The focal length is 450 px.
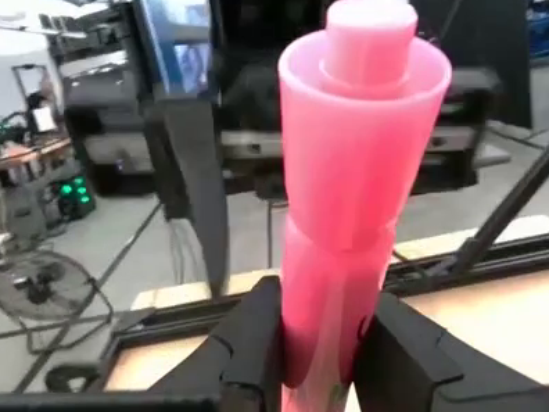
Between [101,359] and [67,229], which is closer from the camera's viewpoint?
[101,359]

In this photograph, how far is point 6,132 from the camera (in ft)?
14.016

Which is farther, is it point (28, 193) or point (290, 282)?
point (28, 193)

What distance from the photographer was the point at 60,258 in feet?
7.829

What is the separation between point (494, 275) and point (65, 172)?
465.9 cm

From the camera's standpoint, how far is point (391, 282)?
25.26 inches

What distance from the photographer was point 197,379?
6.0cm

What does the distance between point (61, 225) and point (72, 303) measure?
2367 mm

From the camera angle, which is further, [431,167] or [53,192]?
[53,192]

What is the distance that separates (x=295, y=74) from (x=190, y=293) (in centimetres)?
73.8

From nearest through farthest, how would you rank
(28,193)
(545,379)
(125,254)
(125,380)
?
(545,379) → (125,380) → (125,254) → (28,193)

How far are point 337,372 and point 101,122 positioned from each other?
0.137 meters

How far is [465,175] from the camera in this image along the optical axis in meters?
0.202

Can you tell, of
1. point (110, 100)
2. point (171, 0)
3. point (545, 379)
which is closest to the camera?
point (110, 100)

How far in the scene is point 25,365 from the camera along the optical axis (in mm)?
2249

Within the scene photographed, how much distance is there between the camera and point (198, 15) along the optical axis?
1180mm

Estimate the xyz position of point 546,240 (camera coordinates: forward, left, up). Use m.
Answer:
(0.666, -0.403, -0.051)

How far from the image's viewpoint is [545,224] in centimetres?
73.1

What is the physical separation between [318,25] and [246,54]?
0.031m

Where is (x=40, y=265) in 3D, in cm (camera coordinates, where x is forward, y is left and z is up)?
(236.8, 125.4, -32.0)

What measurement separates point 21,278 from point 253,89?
8.295ft

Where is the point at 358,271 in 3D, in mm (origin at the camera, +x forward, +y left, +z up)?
(70, -13, -10)

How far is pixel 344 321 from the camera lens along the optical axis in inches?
3.06
